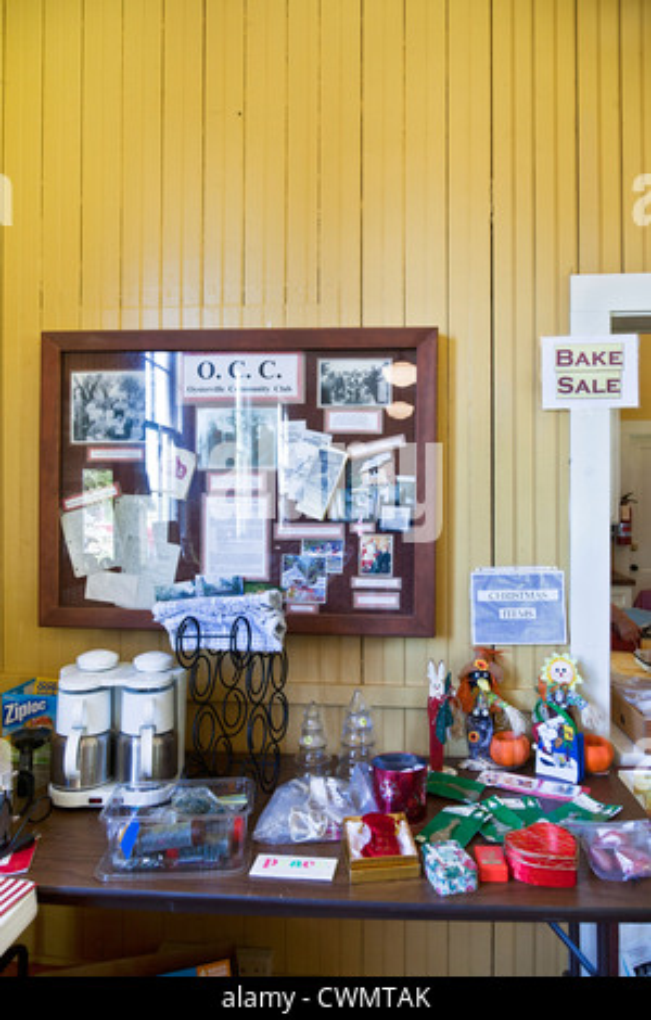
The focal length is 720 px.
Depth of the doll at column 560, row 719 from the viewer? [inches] Around 69.0 in.
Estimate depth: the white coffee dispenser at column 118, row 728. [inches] Around 68.0 in.
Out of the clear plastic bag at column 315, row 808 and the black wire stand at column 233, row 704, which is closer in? The clear plastic bag.
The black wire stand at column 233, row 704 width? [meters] Around 0.251 m.
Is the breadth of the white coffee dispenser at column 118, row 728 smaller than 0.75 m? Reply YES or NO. YES.
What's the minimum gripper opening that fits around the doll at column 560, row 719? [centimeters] Around 16.0 cm.
